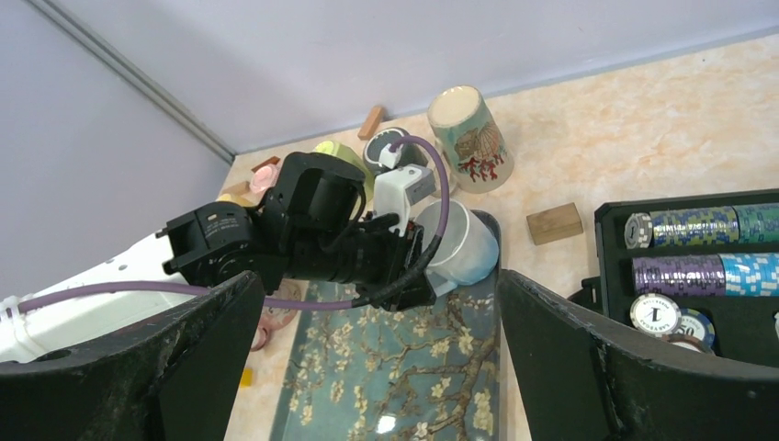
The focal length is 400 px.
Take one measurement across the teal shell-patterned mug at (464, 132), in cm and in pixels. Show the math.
Physical size ≈ 15.7 cm
Endpoints: (444, 91), (493, 188)
Size in pixels = √((493 - 444)² + (188 - 91)²) = 109 px
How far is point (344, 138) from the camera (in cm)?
83.7
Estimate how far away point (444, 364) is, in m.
0.487
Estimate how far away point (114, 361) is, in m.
0.069
